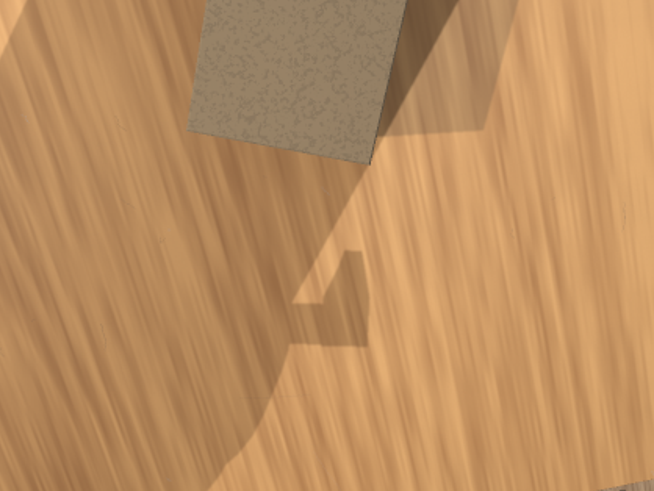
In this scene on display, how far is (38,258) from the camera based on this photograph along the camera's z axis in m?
0.362

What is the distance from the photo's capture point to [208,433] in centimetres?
40.0

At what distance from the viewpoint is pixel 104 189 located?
35.3cm

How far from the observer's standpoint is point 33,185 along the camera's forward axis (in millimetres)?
350

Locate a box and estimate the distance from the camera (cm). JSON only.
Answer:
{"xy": [298, 46], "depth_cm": 27.7}

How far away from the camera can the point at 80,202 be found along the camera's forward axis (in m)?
0.354

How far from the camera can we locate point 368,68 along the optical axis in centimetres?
28.2

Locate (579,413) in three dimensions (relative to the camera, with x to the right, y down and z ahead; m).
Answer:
(0.135, 0.090, 0.408)

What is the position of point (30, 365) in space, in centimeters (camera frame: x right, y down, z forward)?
(-15.7, 6.3, 38.1)

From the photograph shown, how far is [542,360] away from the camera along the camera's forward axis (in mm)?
396

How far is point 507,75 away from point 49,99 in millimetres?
217

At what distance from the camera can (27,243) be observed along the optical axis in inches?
14.14
